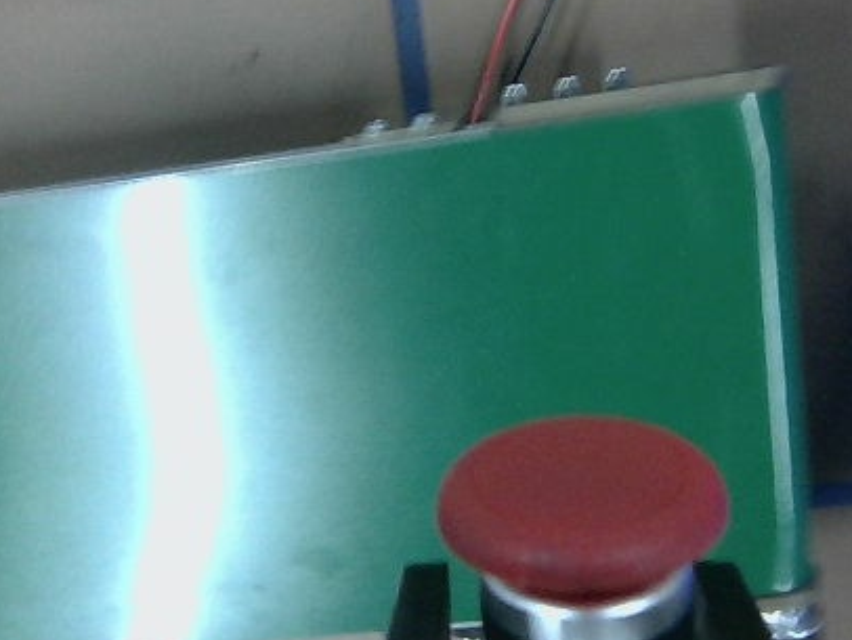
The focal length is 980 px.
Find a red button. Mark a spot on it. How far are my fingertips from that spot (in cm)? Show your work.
Where the fingertips would meet: at (567, 620), depth ≈ 16.0 cm
Red button: at (578, 508), depth ≈ 13.7 cm
Forward = object depth - fingertip depth = 13.7 - 16.0 = -2.3 cm
Right of the fingertips ≈ 0.0 cm
Down from the fingertips ≈ -2.4 cm
Distance = sqrt(forward^2 + right^2 + down^2) = sqrt((-2.3)^2 + 0.0^2 + (-2.4)^2) = 3.3 cm
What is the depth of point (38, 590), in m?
0.31
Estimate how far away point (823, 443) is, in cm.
37.3
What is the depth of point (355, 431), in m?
0.30
